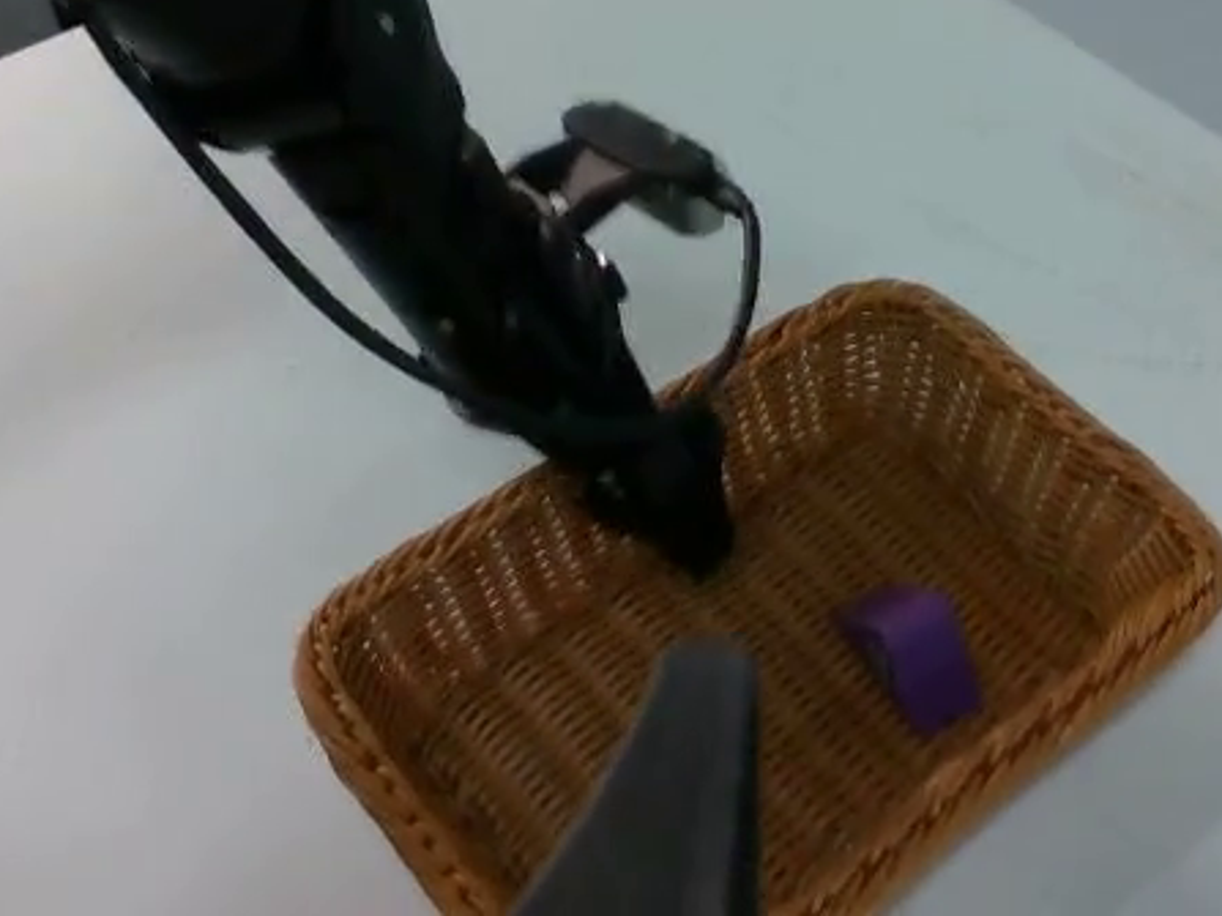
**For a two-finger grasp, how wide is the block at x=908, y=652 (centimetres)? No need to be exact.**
Approximately 3 cm

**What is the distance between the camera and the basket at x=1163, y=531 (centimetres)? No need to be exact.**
Approximately 61 cm

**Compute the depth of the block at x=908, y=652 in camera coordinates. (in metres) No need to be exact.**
Approximately 0.60 m

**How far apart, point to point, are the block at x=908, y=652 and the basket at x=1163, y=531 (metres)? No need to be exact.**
Approximately 0.10 m

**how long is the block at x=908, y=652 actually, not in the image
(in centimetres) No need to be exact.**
Approximately 5 cm

